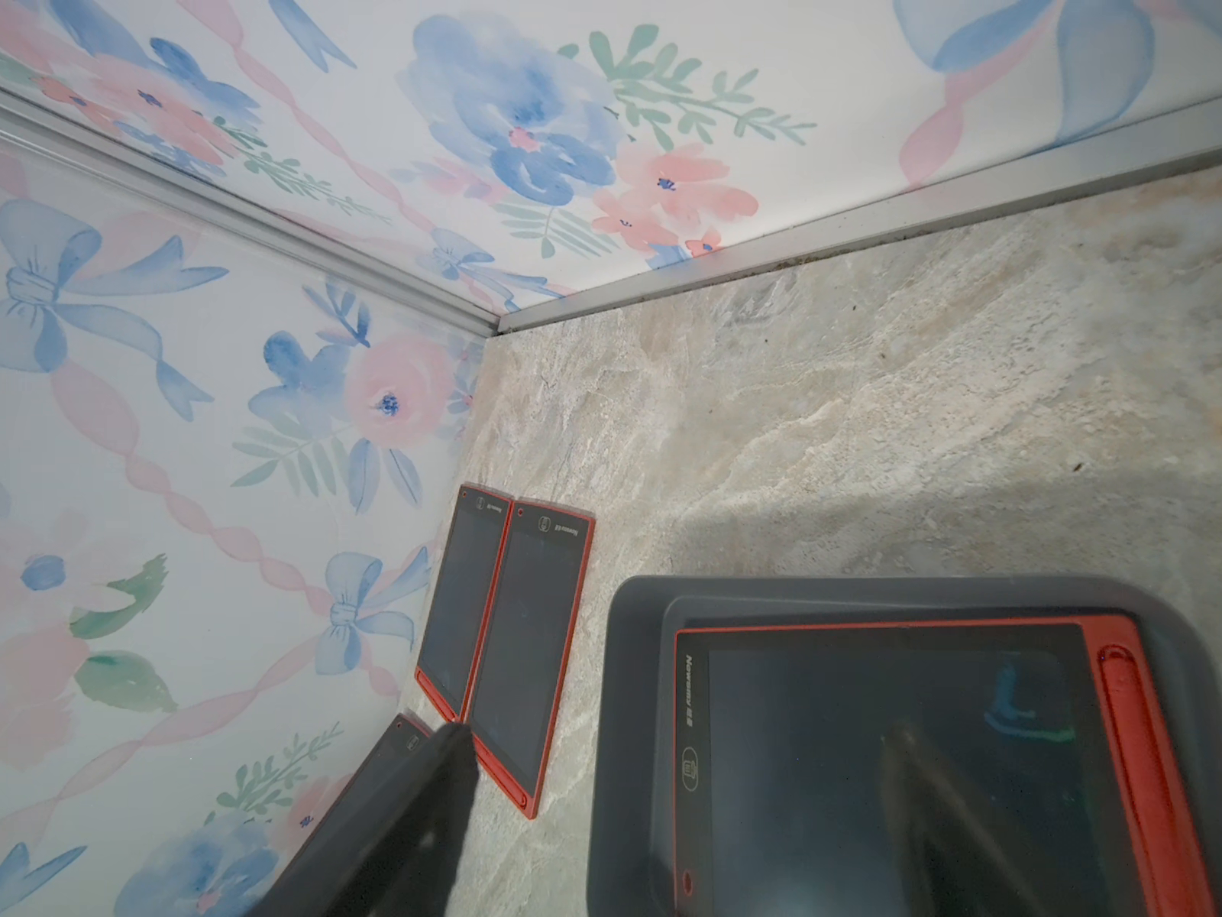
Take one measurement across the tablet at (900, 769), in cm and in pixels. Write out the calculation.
Physical size ≈ 22.6 cm
Opposite edges: (674, 774), (1175, 765)
Size in pixels = √((1175 - 674)² + (774 - 765)²) = 501 px
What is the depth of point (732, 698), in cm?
28.4
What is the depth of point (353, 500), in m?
0.643
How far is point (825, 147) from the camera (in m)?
0.290
